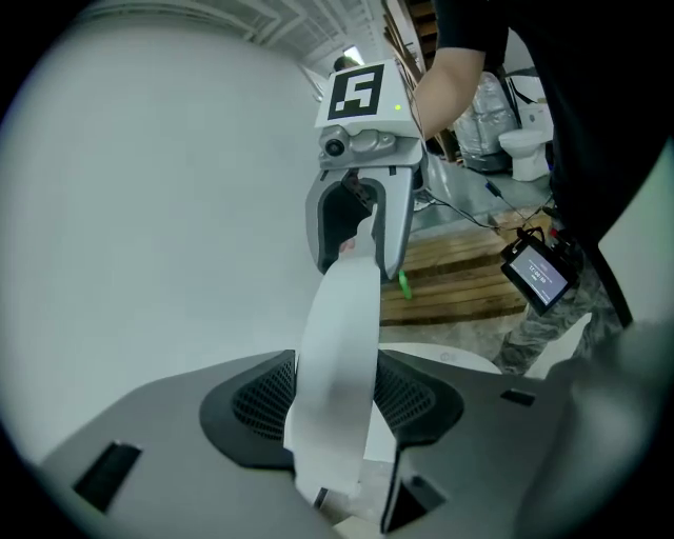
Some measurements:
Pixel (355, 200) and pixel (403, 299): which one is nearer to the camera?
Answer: pixel (355, 200)
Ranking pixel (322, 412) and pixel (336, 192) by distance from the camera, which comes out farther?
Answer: pixel (336, 192)
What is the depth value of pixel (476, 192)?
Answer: approx. 45.9 inches
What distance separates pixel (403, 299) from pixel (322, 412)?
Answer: approx. 45.6 inches
